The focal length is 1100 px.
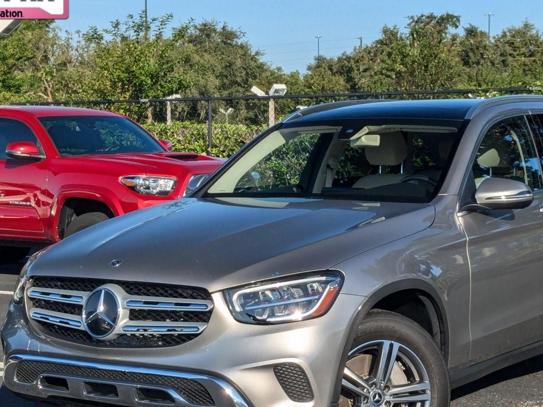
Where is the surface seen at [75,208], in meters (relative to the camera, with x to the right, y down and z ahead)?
(-2.03, 0.05, 11.62)

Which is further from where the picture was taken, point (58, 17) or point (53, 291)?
point (58, 17)

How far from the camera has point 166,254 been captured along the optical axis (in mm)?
4828

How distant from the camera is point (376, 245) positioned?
4.87 meters

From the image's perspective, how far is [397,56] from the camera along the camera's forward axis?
3996 centimetres

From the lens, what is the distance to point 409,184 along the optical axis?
5.68 metres

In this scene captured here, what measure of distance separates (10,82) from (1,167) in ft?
97.5

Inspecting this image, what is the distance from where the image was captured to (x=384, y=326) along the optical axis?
4729mm

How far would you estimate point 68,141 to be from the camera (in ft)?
39.5

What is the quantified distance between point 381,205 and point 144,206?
588cm

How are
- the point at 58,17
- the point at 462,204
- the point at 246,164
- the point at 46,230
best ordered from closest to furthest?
the point at 462,204
the point at 246,164
the point at 46,230
the point at 58,17

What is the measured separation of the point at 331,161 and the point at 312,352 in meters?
1.97

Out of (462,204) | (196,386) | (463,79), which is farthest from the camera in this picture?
(463,79)

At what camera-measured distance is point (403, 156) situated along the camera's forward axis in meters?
5.89

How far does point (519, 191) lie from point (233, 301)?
1.70m

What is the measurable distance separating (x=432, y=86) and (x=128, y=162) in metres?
29.3

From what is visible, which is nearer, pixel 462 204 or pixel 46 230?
pixel 462 204

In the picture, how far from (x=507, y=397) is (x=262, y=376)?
2496 millimetres

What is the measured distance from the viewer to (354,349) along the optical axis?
4643 mm

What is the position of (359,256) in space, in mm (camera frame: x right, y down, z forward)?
(381, 227, 4747)

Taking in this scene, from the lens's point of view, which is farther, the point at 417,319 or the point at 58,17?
the point at 58,17

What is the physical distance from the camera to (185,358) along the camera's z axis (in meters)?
4.48

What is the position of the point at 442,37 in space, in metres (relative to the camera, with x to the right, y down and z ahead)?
(6.87, -6.66, 44.33)
